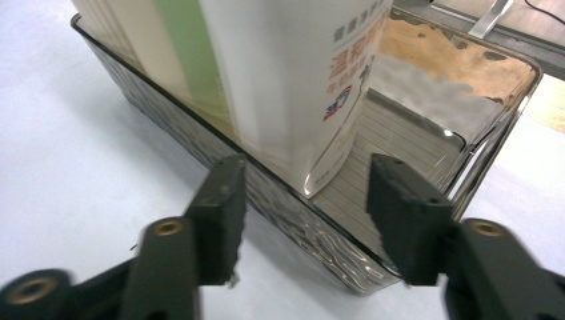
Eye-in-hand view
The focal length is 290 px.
camera-nearest of pixel (79, 194) and the white bottle @ (300, 80) ... The white bottle @ (300, 80)
measured distance pixel (116, 40) to the metal basket @ (293, 214) ... 15.2 centimetres
3D dist the white bottle @ (300, 80) to pixel (411, 214) ... 5.8 centimetres
